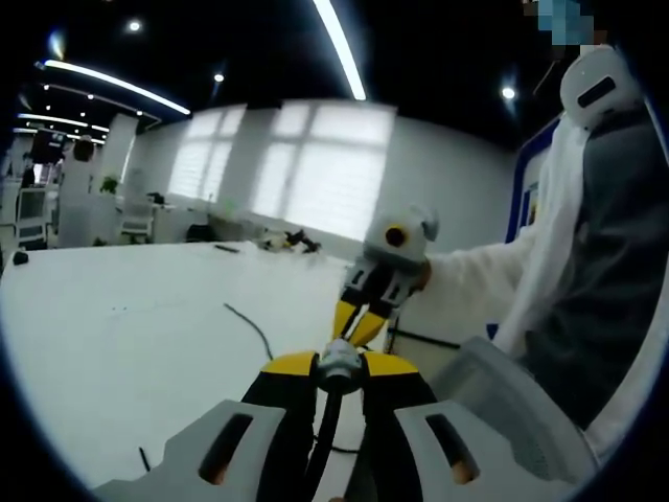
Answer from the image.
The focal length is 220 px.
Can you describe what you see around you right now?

I see a wide, fisheye view of a bright office with a dark ceiling, strip lights and large windows. In front of me is a white table with some dark cables on it, and my gripper's yellow-tipped jaws are around a small grey part. Someone in a white top with a dark front is on the right, and another gripper with yellow tips is reaching towards the same part.

Distance of the point at [339, 364] from the lens?

9 cm

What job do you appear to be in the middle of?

Handling a cable fitting with two grippers.

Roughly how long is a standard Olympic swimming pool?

An Olympic swimming pool is 50 metres long.

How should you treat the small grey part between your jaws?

Grip it gently and keep it steady.

